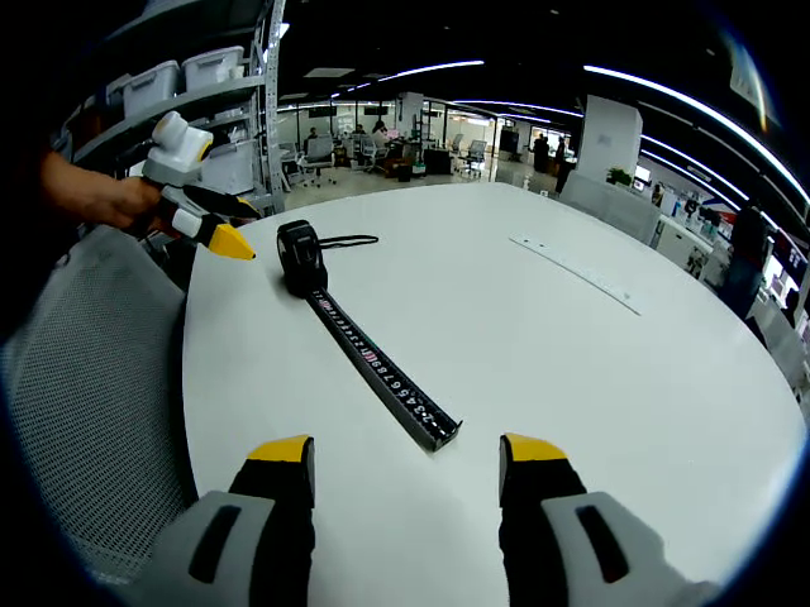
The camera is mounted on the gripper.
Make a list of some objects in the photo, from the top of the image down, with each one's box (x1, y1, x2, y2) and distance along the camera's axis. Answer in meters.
gray mesh chair: [449, 133, 463, 172], 5.081 m
office chair: [297, 135, 334, 187], 3.817 m
office chair: [359, 135, 385, 172], 4.422 m
white plastic storage bin: [201, 140, 254, 195], 0.872 m
office chair: [462, 140, 486, 177], 4.856 m
office chair: [278, 143, 301, 185], 3.671 m
green potted plant: [606, 167, 633, 187], 2.249 m
black tape measure: [277, 220, 461, 451], 0.292 m
white ruler: [510, 236, 642, 316], 0.360 m

